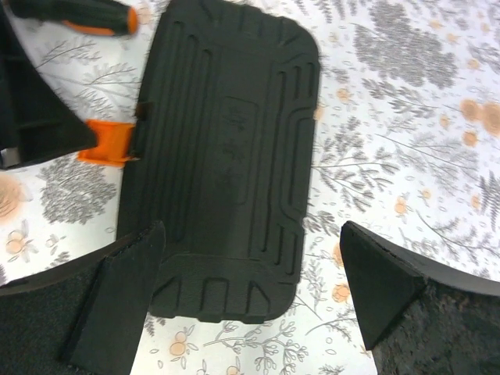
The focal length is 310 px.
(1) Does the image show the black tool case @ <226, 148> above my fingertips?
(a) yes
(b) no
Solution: a
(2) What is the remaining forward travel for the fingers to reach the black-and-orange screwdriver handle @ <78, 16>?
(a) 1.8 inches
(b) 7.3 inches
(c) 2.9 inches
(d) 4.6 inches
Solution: b
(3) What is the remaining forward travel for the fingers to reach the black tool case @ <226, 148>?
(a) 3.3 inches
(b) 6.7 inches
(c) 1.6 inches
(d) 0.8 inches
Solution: a
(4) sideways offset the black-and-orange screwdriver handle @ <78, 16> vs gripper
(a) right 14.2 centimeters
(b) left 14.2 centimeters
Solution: b
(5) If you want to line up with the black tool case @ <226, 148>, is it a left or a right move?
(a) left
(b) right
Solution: a
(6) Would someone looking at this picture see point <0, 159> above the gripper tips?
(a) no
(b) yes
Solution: b
